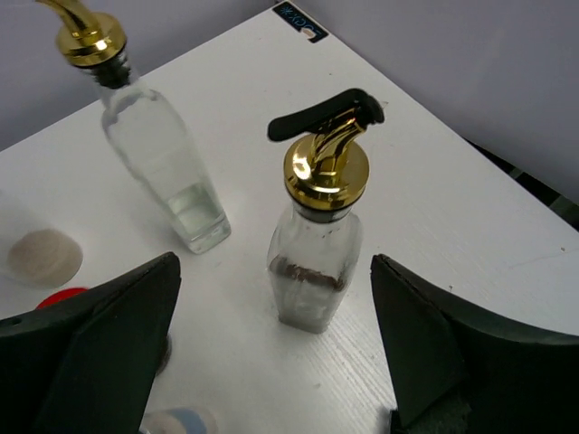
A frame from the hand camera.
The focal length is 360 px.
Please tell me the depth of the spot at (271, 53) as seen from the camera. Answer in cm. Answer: About 54.7 centimetres.
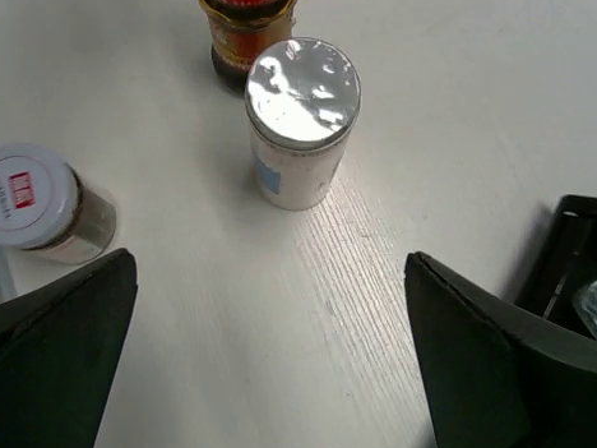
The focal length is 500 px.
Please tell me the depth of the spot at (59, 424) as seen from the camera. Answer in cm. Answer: About 10.1 centimetres.
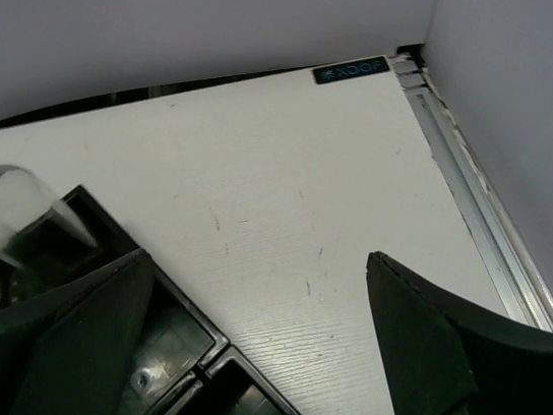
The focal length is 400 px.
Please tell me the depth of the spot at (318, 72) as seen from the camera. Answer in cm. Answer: About 58.4 centimetres.
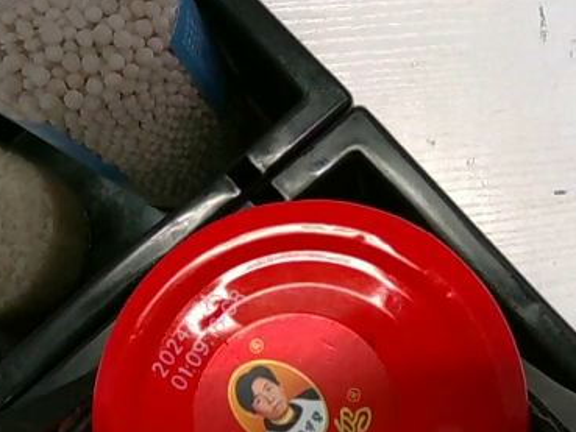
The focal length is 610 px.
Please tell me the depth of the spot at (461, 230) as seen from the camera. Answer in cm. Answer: About 14.9 centimetres.
